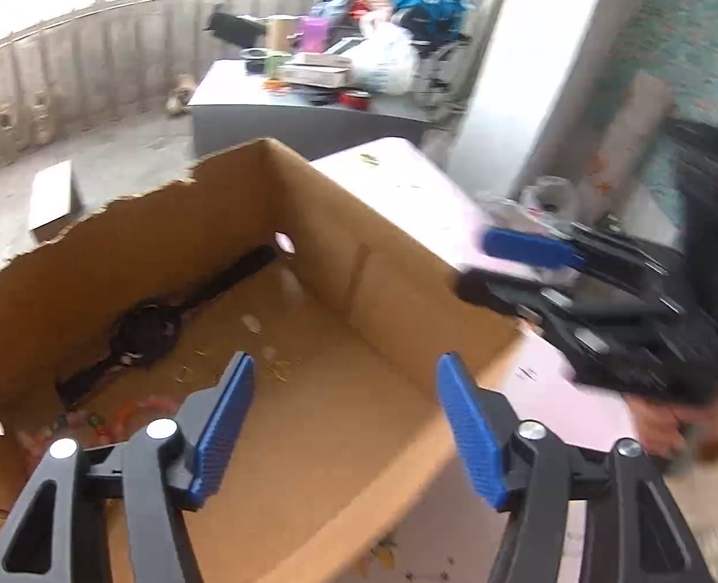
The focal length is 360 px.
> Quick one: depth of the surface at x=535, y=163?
approx. 111.2 cm
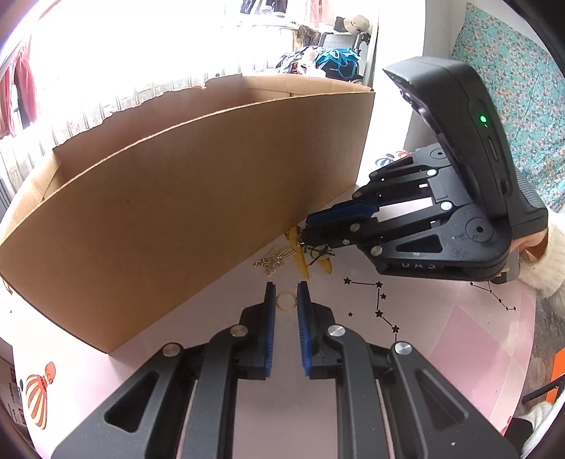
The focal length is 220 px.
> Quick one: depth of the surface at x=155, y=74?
approx. 105.8 cm
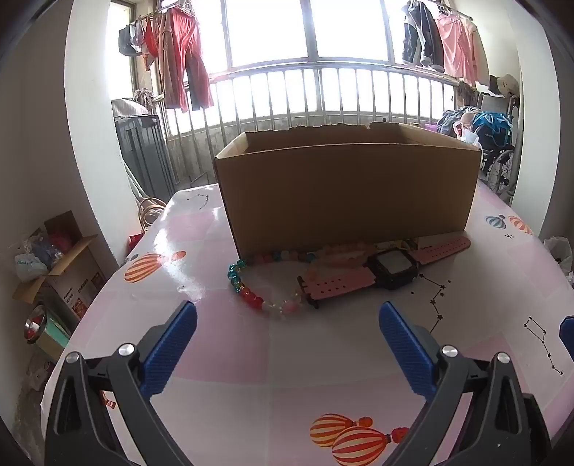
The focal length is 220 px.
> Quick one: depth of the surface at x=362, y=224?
approx. 27.9 cm
